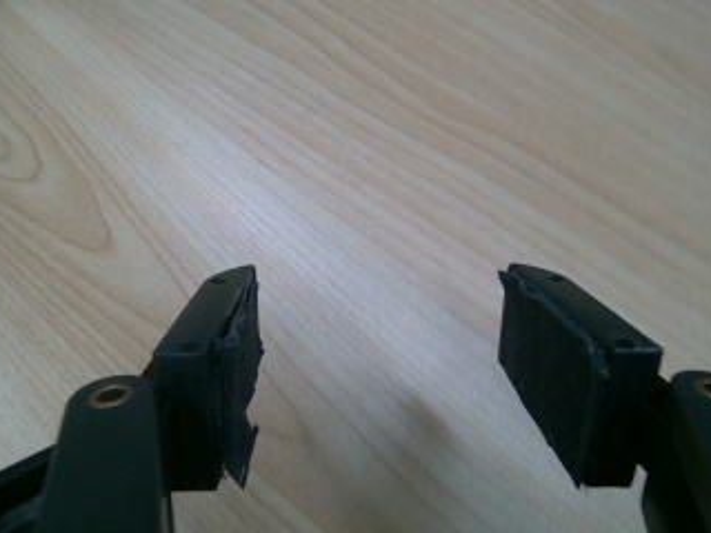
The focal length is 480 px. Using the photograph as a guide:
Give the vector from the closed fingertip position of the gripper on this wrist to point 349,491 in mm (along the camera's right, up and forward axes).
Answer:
(-6, -49, 7)

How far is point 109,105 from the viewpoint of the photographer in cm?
17.2

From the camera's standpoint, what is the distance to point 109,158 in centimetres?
16.0

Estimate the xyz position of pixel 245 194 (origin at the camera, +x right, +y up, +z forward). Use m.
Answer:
(-0.037, 0.024, 0.160)

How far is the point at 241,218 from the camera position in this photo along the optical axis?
155 mm

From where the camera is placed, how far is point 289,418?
0.126m

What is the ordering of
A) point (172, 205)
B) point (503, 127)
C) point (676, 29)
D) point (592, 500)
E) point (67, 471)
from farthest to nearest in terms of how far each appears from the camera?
point (676, 29) → point (503, 127) → point (172, 205) → point (592, 500) → point (67, 471)

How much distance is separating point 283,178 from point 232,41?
0.249 ft

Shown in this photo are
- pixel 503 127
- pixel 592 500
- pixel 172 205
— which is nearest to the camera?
pixel 592 500

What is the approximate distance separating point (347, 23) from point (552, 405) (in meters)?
0.190

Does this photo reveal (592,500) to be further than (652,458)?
Yes

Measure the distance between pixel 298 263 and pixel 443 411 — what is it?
0.061 metres

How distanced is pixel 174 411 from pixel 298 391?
0.214 ft

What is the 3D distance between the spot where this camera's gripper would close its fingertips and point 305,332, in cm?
3.5

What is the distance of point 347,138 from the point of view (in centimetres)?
17.9

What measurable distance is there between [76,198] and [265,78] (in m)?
0.085

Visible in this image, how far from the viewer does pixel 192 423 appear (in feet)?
0.221

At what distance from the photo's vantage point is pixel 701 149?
19.7 cm

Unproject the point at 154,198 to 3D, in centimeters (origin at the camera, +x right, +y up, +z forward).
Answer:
(-6.5, 2.2, 15.4)

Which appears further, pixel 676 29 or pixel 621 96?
pixel 676 29

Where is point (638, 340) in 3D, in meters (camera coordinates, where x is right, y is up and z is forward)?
(0.040, -0.010, 0.069)

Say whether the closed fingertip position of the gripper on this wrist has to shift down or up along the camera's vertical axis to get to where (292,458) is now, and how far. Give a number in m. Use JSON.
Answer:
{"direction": "down", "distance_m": 0.042}

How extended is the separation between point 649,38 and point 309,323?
0.221m

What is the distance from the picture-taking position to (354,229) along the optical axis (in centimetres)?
15.9

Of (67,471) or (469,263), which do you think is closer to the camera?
(67,471)

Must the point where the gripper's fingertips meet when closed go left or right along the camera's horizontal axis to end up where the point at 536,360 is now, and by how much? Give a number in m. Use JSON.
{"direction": "right", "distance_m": 0.027}

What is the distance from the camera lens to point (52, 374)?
12.3 cm
